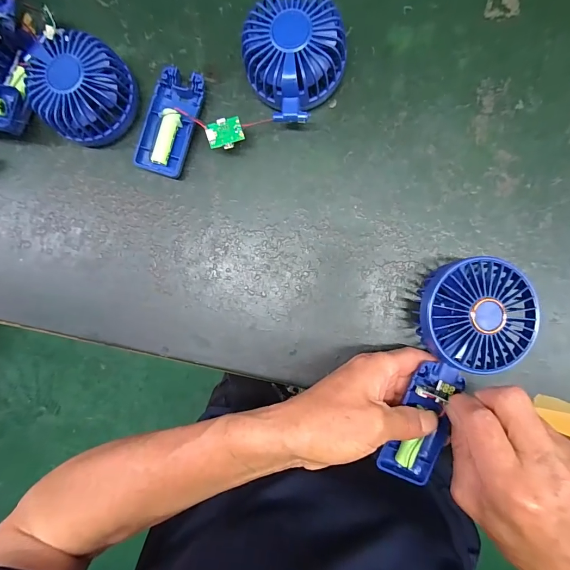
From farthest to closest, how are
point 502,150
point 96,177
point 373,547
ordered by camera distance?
point 96,177
point 502,150
point 373,547

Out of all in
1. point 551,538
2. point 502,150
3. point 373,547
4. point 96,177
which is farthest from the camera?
point 96,177

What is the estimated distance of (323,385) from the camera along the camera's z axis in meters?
0.261

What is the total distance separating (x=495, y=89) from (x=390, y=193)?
0.125 m

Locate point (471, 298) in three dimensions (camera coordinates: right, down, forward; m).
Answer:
(0.139, 0.010, 0.257)

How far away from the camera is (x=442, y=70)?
1.002 feet

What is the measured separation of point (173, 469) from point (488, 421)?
0.226 meters

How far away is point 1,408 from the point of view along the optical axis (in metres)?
1.120

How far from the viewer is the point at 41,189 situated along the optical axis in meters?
0.343

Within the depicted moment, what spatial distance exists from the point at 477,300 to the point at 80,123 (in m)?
0.353

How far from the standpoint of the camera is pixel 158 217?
329mm

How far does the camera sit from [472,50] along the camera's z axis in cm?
30.3

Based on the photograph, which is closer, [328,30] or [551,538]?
[551,538]

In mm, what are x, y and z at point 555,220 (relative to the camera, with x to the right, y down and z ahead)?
(230, -55, 295)

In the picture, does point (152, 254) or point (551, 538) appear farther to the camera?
point (152, 254)

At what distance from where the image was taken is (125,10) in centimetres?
33.5

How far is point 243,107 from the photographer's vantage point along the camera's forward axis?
322 millimetres

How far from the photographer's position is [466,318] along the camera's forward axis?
0.257 m

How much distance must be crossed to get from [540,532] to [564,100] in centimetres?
32.8

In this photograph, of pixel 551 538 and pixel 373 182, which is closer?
pixel 551 538

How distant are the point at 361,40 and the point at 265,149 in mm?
130

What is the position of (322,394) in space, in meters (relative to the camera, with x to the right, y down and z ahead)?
(0.028, 0.080, 0.255)

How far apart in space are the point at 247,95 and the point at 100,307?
24.4cm
